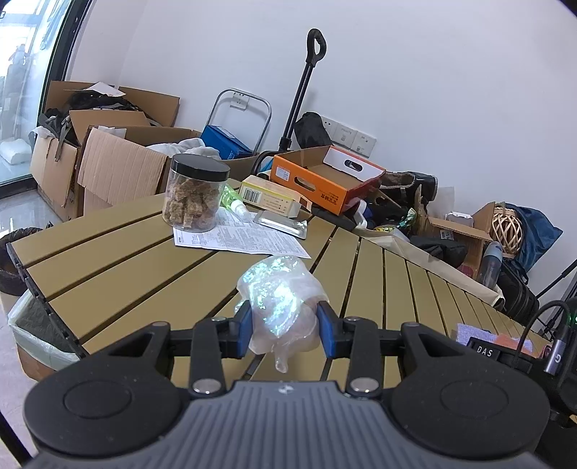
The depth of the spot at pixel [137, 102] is 123.2 centimetres.
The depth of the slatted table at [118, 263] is 25.0 centimetres.
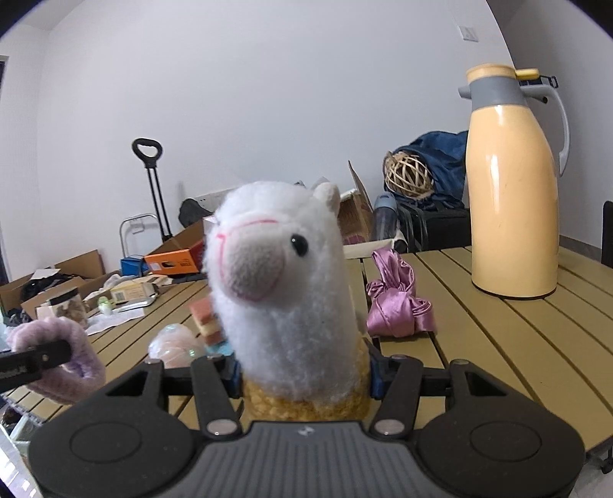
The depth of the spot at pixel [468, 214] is 75.8 centimetres.
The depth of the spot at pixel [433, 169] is 88.8 centimetres.
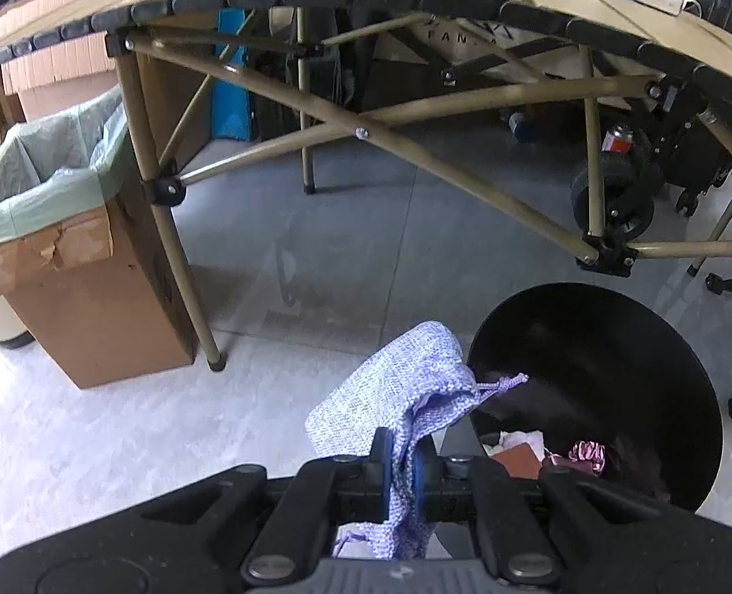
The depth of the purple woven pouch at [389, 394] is 13.9 centimetres.
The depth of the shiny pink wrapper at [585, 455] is 42.5 centimetres.
